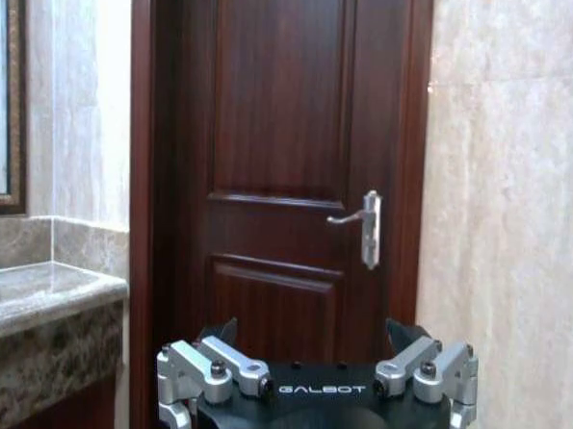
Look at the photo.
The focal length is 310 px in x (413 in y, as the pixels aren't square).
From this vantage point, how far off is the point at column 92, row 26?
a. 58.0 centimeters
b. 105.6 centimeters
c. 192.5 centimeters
b

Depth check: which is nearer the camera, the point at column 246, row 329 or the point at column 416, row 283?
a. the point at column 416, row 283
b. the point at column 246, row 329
a

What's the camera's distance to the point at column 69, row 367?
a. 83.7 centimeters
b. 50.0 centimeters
a

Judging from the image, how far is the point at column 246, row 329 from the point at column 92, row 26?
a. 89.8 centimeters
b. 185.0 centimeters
a

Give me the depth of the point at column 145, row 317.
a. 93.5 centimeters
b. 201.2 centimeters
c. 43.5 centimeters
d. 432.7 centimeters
a

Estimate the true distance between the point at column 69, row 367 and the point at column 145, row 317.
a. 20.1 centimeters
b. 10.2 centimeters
a

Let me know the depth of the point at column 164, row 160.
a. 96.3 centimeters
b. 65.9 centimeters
a

